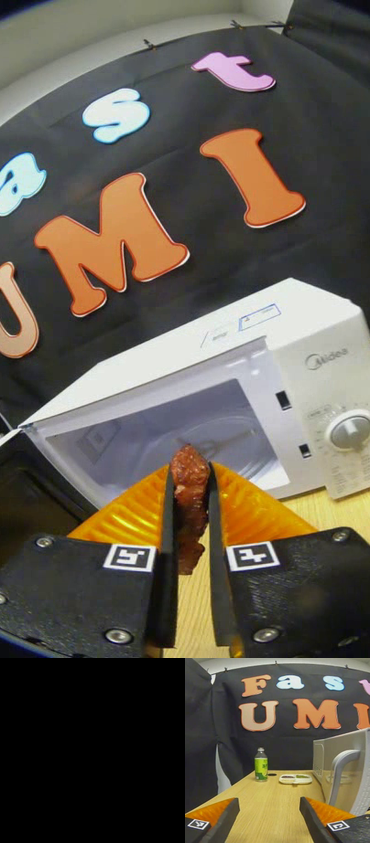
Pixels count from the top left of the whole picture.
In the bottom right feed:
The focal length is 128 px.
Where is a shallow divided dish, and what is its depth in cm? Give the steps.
Pixel: (295, 778)
Edges: (279, 779), (312, 779)
Size in pixels = 312 − 279 = 33 px
True size ≈ 16.6 cm
Distance from the camera = focal length × true size ÷ size in pixels = 128 × 16.6 ÷ 33 = 64.4 cm
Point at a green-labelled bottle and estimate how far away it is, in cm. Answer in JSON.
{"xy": [261, 764], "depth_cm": 62.0}
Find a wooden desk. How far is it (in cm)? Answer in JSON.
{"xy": [270, 807], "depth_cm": 34.1}
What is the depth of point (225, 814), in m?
0.10
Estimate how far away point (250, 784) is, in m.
0.58
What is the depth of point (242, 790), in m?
0.48
